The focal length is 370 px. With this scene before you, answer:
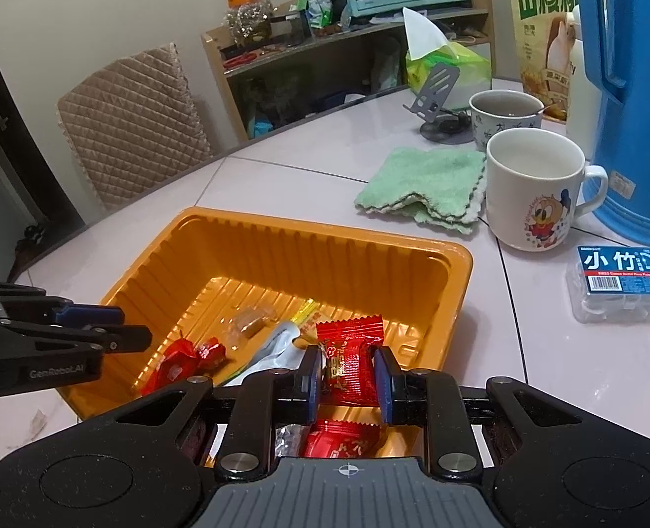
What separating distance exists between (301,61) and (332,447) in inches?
53.24

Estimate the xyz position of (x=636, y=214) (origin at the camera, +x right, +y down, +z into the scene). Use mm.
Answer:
(280, -46, 246)

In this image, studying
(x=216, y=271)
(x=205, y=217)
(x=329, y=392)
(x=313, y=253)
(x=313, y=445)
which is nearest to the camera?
(x=329, y=392)

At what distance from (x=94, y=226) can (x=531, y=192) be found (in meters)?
0.621

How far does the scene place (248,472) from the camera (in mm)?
55

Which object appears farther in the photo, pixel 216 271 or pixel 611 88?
pixel 216 271

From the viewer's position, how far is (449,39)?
994 millimetres

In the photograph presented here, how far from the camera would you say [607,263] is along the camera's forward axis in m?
0.222

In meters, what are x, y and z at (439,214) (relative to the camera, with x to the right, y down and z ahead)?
(0.103, -0.045, 0.323)

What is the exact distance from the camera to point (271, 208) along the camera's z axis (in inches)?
16.88

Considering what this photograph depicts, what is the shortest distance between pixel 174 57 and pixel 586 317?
1122 millimetres

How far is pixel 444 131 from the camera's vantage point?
46.0 centimetres

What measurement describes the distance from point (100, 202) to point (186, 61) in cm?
56.3

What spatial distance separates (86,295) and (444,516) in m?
0.493

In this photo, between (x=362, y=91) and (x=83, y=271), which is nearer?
(x=83, y=271)

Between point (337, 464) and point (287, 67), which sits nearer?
point (337, 464)

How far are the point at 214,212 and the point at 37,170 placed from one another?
3032 mm

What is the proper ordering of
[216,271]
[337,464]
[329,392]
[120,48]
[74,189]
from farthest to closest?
[74,189], [120,48], [216,271], [329,392], [337,464]

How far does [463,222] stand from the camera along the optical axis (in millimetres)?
309

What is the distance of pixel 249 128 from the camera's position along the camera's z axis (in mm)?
1020

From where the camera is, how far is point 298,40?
90.8 centimetres

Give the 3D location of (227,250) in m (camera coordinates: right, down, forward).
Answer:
(-0.090, -0.013, 0.335)

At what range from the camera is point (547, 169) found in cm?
27.1
